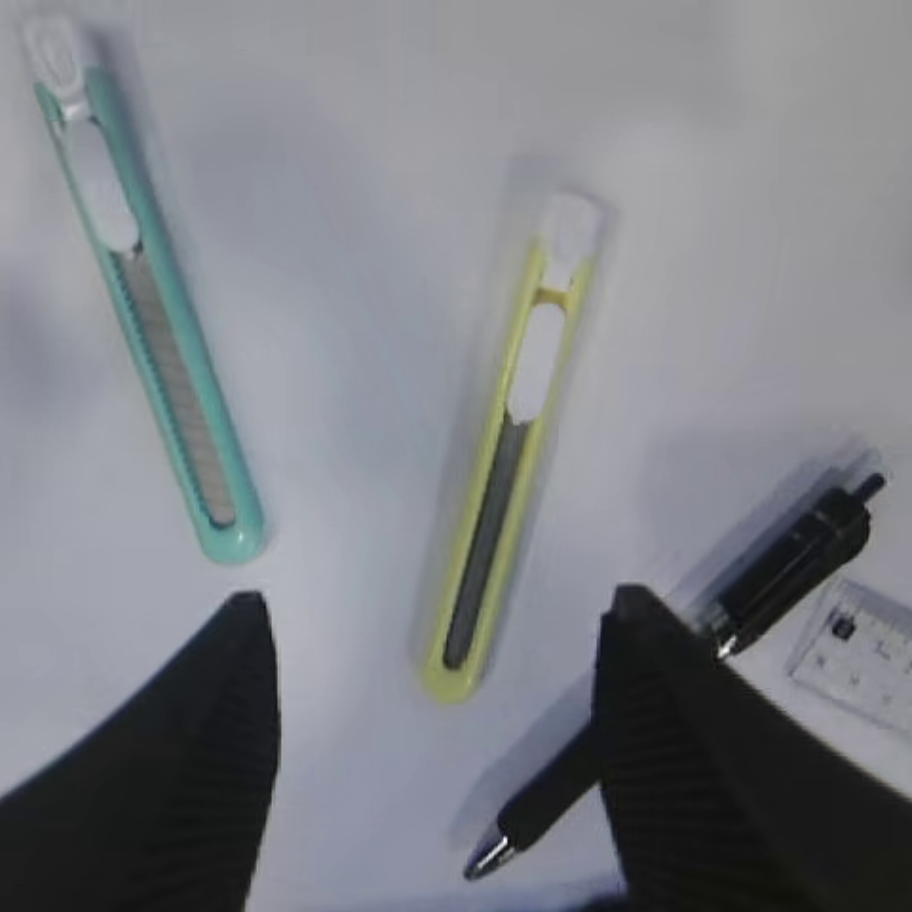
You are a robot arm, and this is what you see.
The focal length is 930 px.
(1) In standard image pixel coordinates, would the check x(the green utility knife at x=143, y=287) > x(the yellow utility knife at x=506, y=449) pass?
Solution: no
(2) In which direction, leftward or rightward from the camera, would a sideways sweep of the green utility knife at x=143, y=287 bring it into contact with the yellow utility knife at x=506, y=449?
Solution: rightward
